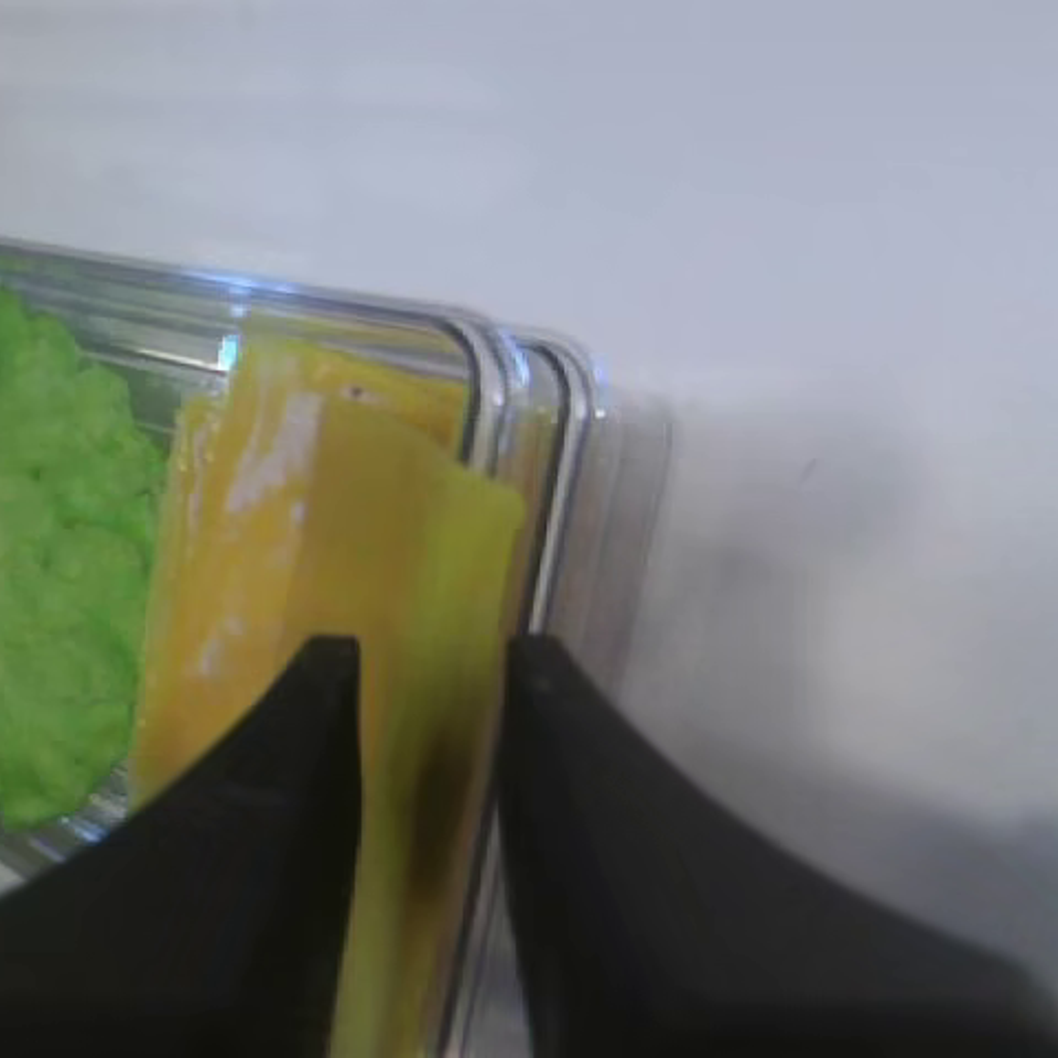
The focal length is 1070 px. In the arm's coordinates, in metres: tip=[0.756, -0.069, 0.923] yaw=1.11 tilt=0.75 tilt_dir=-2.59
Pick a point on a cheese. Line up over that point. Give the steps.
Cheese: pixel (384, 598)
Where the gripper would land: (477, 776)
Error right in the image ≈ -0.014 m
Error up in the image ≈ 0.020 m
Image right, in the arm's axes = (cos(yaw), sin(yaw)) = (cos(1.11), sin(1.11)) = (0.445, 0.896)
Image up, in the arm's axes = (-sin(yaw), cos(yaw)) = (-0.896, 0.445)
Move = error right × image right + error up × image up = -0.014 × (0.445, 0.896) + 0.020 × (-0.896, 0.445) = (-0.024, -0.004) m
Goal = tip + move = (0.756, -0.069) + (-0.024, -0.004) = (0.732, -0.073) m
Distance to move = √((-0.024)² + (-0.004)²) = 0.024 m
Already lined up (within 0.02 m)? 0.024 ≥ 0.02, so no
